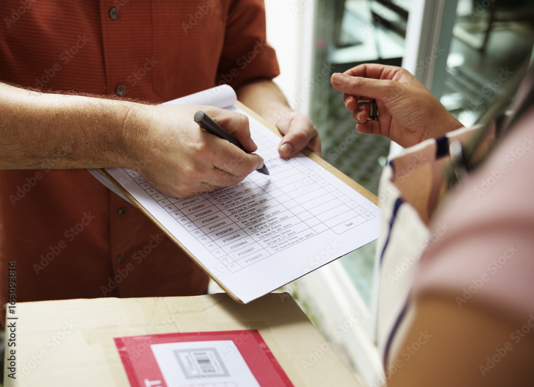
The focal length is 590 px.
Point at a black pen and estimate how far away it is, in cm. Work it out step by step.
Position in the image: (221, 133)
Edge pixels: (195, 113), (268, 172)
Size in the image = √((268 - 195)² + (172 - 113)²) = 94 px
Physical size ≈ 11.7 cm
Distance from the camera = focal length × physical size / size in the image = 590 × 11.7 / 94 = 73.4 cm
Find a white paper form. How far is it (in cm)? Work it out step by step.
Position in the image: (265, 219)
Edge pixels: (107, 170), (378, 221)
Size in the image = √((378 - 107)² + (221 - 170)²) = 276 px
Physical size ≈ 34.1 cm
Distance from the camera = focal length × physical size / size in the image = 590 × 34.1 / 276 = 72.9 cm
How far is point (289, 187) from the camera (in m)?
0.78
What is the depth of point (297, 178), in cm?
80.5
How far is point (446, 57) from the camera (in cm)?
110.4
